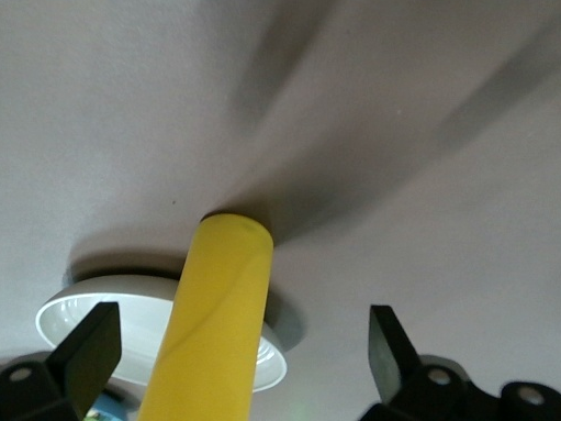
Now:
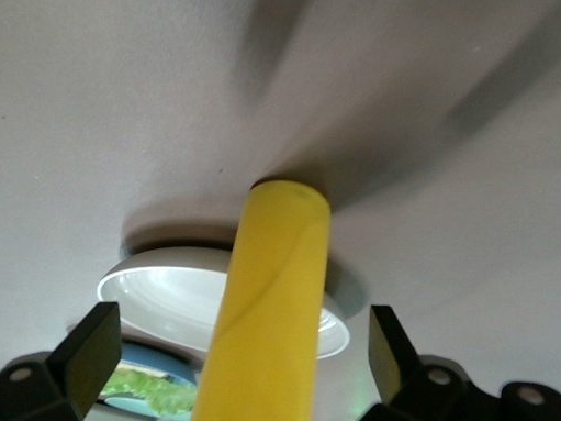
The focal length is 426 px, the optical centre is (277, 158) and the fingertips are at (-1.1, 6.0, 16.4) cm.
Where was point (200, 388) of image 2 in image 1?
[144, 407]
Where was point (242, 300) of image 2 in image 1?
[188, 322]
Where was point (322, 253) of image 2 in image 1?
[264, 283]
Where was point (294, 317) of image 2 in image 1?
[236, 339]
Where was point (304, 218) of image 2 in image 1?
[249, 249]
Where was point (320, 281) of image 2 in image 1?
[260, 310]
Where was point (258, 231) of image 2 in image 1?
[206, 260]
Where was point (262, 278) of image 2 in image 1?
[208, 303]
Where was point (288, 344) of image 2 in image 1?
[229, 364]
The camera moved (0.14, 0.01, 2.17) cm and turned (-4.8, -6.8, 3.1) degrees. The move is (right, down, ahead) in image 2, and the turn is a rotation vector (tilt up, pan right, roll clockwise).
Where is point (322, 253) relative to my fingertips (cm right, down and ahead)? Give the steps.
Same point in image 1: (264, 283)
Lens distortion: small
Without the rotation = (264, 283) rotated by (4.8, 6.8, -3.1) degrees = (320, 245)
Parallax in y = 245 - 253 = -8 px, too small to triangulate
Estimated depth ≈ 21.1 cm
Right of the camera = (x - centre x) * depth / focal length = (322 - 277) * 21.1 / 426 = 2.2 cm
Down from the camera = (y - centre y) * depth / focal length = (253 - 158) * 21.1 / 426 = 4.7 cm
From the fingertips = (right, down, depth) - fingertips = (2.2, 4.7, 21.1) - (-1.1, 6.0, 16.4) = (3.3, -1.3, 4.7) cm
Between the fingers? no
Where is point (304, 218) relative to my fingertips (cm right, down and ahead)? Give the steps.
Same point in image 1: (249, 249)
Lens distortion: small
Without the rotation = (249, 249) rotated by (4.8, 6.8, -3.1) degrees = (304, 212)
Parallax in y = 212 - 218 = -6 px, too small to triangulate
Estimated depth ≈ 20.9 cm
Right of the camera = (x - centre x) * depth / focal length = (304 - 277) * 20.9 / 426 = 1.3 cm
Down from the camera = (y - centre y) * depth / focal length = (218 - 158) * 20.9 / 426 = 2.9 cm
From the fingertips = (right, down, depth) - fingertips = (1.3, 2.9, 20.9) - (-1.1, 6.0, 16.4) = (2.4, -3.1, 4.5) cm
Between the fingers? no
